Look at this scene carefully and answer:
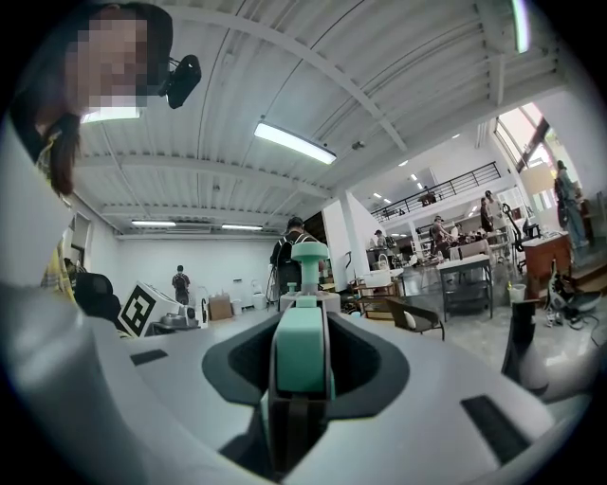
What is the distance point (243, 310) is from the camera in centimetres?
443.3

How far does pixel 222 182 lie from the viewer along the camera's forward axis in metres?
2.45

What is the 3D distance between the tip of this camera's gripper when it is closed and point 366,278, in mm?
2187

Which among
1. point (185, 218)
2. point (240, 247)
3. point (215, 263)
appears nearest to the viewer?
point (185, 218)

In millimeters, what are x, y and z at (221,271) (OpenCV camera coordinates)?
(-2836, 1009, 4397)

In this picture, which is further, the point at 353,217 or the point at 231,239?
the point at 231,239

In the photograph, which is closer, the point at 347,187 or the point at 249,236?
the point at 347,187

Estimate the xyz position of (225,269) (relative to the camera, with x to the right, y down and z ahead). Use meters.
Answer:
(-2.729, 0.952, 4.473)

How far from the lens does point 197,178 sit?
2.14 metres

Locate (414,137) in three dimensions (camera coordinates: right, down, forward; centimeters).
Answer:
(183.4, -174.3, 173.0)

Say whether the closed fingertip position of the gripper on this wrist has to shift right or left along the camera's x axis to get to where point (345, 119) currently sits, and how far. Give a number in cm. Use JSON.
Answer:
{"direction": "right", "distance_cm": 55.3}

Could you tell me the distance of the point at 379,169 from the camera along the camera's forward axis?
91.61 inches

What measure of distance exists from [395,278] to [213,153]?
10.923ft

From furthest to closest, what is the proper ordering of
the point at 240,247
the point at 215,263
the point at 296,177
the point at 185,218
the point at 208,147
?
1. the point at 240,247
2. the point at 215,263
3. the point at 185,218
4. the point at 296,177
5. the point at 208,147

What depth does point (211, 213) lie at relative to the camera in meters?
3.27

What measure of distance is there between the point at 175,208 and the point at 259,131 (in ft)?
10.03

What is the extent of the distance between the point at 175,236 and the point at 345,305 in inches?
203.18

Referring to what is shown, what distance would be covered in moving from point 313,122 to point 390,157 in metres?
1.52

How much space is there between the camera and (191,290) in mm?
3704

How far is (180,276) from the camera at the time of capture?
330.5 cm

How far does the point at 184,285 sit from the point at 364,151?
18.124ft

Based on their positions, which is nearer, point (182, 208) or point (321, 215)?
point (182, 208)

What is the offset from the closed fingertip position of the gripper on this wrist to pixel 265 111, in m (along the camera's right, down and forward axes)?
(-0.468, -1.596, 1.206)

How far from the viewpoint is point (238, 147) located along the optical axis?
5.777 feet

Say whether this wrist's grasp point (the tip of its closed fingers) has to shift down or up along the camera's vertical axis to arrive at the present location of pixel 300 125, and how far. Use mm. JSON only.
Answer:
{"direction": "up", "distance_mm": 1602}

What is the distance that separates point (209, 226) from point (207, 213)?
2.999 feet

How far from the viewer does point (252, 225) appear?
4154 mm
